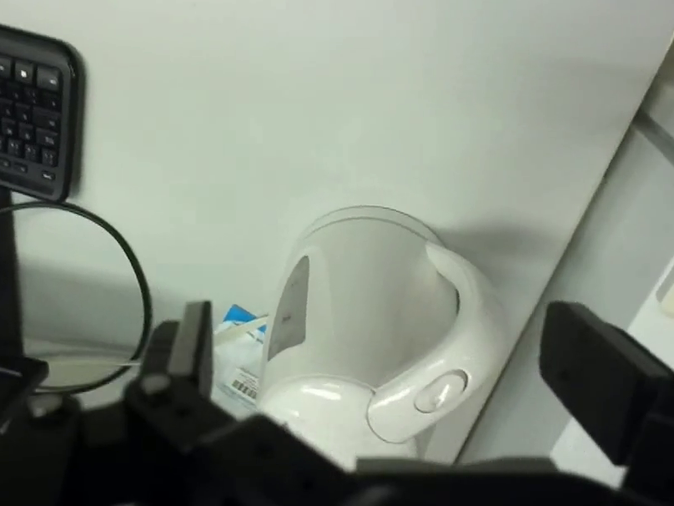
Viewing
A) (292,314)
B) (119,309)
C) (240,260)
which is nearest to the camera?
(292,314)

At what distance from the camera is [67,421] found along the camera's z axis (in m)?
0.099

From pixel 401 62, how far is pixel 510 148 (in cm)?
11.6

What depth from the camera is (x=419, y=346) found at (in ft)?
1.375

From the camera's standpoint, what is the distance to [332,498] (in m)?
0.083

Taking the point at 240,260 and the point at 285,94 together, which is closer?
the point at 285,94

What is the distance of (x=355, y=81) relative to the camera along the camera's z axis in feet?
1.736

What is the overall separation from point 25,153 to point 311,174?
30.1cm

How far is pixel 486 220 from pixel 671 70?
0.635 ft

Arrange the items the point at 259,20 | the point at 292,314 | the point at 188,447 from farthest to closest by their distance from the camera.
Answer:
the point at 259,20 → the point at 292,314 → the point at 188,447

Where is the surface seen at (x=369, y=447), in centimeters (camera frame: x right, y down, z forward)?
(2.0, 12.2, 38.6)

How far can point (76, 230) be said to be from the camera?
645 millimetres

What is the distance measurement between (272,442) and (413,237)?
0.453 metres

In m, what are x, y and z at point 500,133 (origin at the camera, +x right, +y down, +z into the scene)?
(0.134, -0.099, 0.529)

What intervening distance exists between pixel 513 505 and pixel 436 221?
488 mm

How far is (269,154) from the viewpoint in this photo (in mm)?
571

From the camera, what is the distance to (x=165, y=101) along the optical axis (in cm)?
56.6

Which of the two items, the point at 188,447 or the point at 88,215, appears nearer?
the point at 188,447

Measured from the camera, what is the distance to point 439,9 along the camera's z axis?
0.495 m

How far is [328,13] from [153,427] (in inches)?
18.38

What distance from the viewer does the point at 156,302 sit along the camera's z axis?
0.670m

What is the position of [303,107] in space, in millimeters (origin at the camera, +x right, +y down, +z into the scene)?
(-31, -130, 546)

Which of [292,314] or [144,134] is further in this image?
[144,134]
